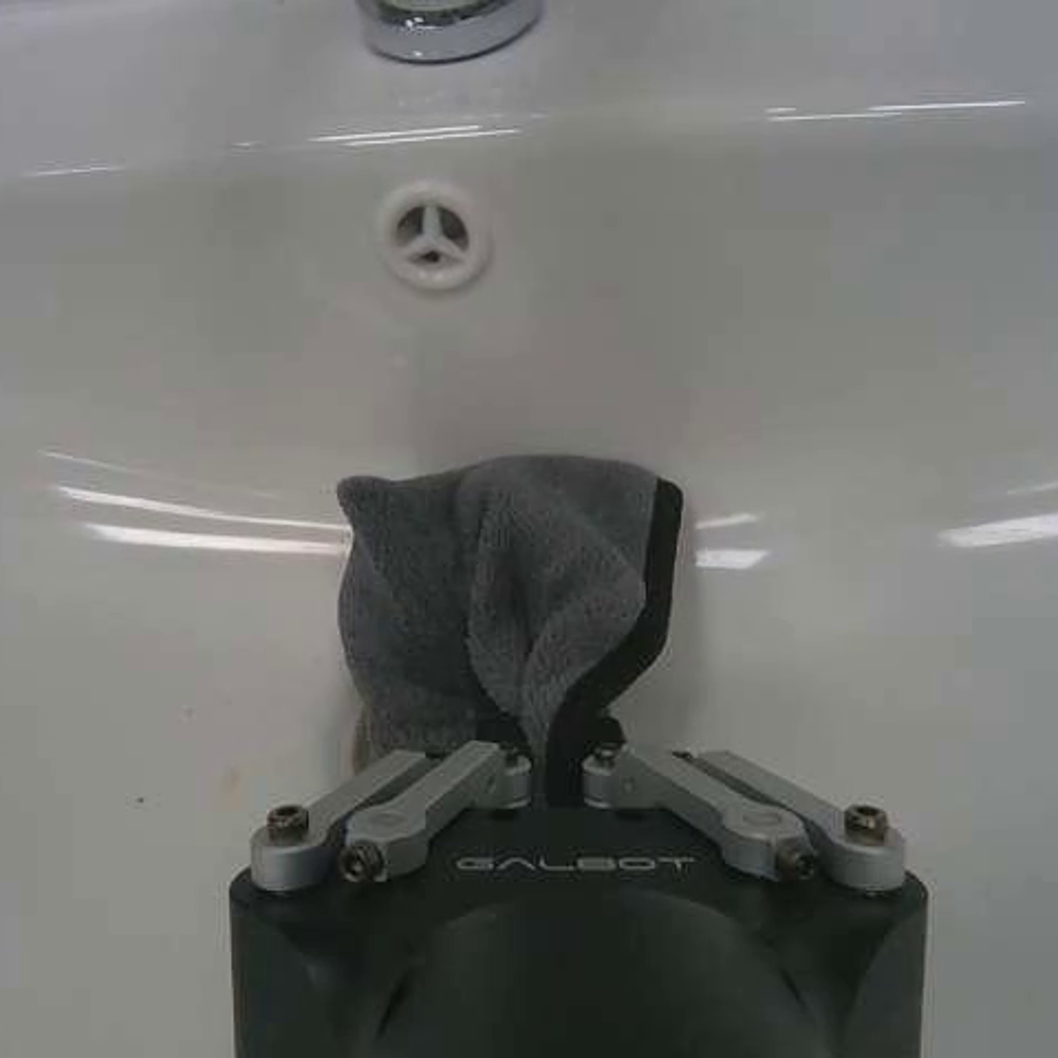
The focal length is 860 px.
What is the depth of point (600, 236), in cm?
20.6
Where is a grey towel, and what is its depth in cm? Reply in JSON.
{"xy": [505, 585], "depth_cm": 19.5}
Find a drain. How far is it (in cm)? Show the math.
Location: (433, 236)
Endpoints: (414, 185), (449, 290)
Apparent size = sqrt((449 - 414)^2 + (290 - 185)^2) = 111 px
Real size: about 2.6 cm
Distance = focal length * real size / apparent size = 860 * 2.6 / 111 = 20.1 cm
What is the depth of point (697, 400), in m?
0.225
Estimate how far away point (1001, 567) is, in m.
0.216
